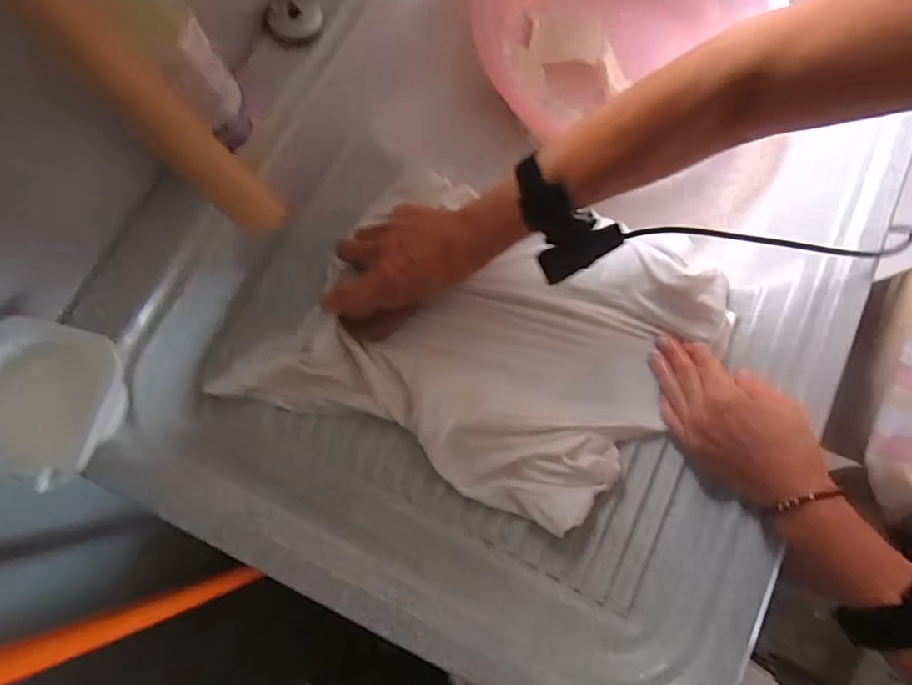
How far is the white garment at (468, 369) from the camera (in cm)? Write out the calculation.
Opposite edges: (207, 392), (732, 315)
Physical span ≈ 46.4 cm
Span in the image = sqrt((732 - 207)^2 + (392 - 315)^2) = 531 px
Focal length ≈ 510 px
Depth = focal length * physical span / span in the image = 510 * 46.4 / 531 = 44.6 cm
